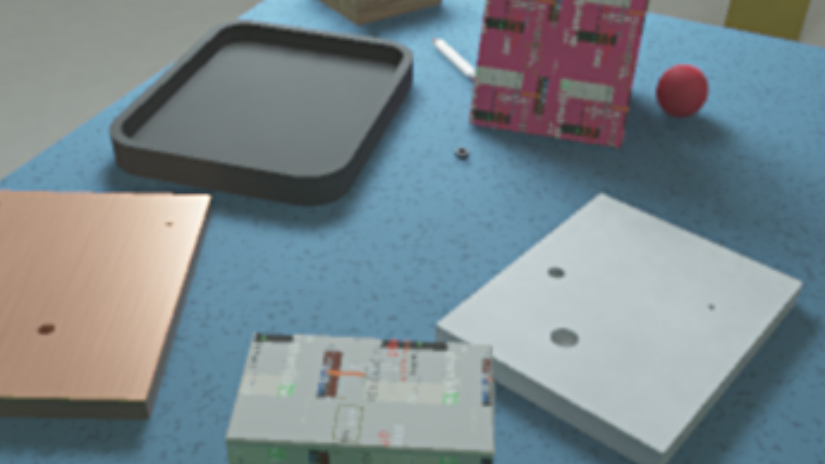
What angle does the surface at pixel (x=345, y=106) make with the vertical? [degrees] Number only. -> 90
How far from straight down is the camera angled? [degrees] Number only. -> 54
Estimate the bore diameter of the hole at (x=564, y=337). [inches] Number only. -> 0.7
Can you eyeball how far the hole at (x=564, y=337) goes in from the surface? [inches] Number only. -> 0.2
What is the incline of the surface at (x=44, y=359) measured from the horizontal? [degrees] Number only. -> 0
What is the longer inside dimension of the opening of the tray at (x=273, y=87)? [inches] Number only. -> 8.3
